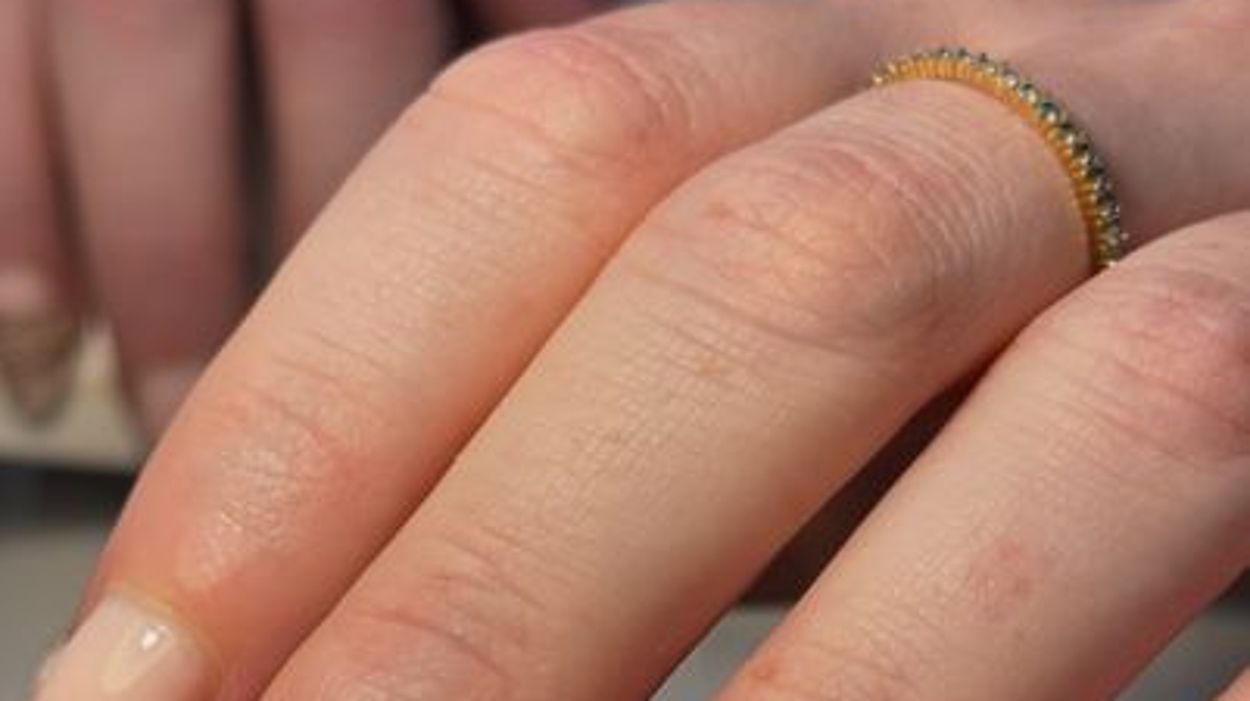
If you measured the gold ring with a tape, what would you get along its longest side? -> It measures roughly 1.8 cm.
